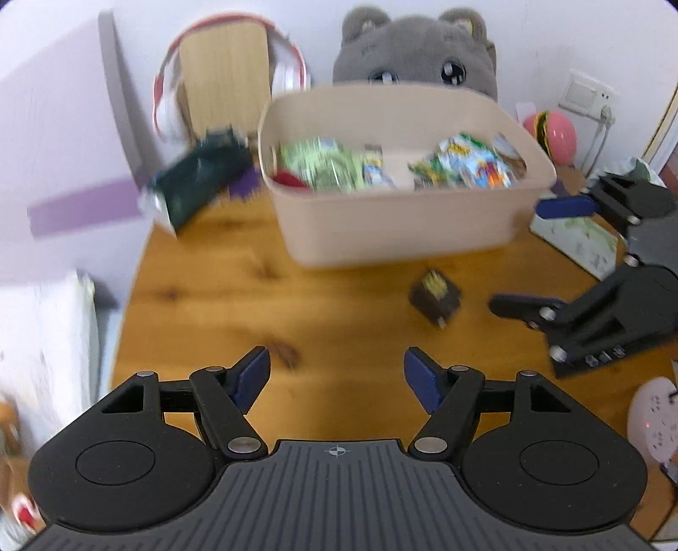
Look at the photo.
Report the depth value at the grey plush cat located at 415,55.
A. 74.1 cm B. 34.4 cm

B

So how far away from us is the dark green bag located at 198,178 in this picture?
A. 21.5 cm B. 36.7 cm

B

What's the depth to the wooden board located at 224,80?
A. 37.9 cm B. 6.4 cm C. 21.0 cm D. 11.6 cm

A

What is the range offset of the pink burger toy located at 551,135 behind the wooden table located at 211,305?
A. 3.4 cm B. 6.7 cm C. 2.4 cm D. 4.8 cm

D

What's the straight distance from the beige bin located at 398,229 over to the wooden table located at 211,305?
A. 44.8 cm B. 20.4 cm

B

Distance from camera to the beige bin located at 398,229: does it exceed 60 cm?
A. No B. Yes

A

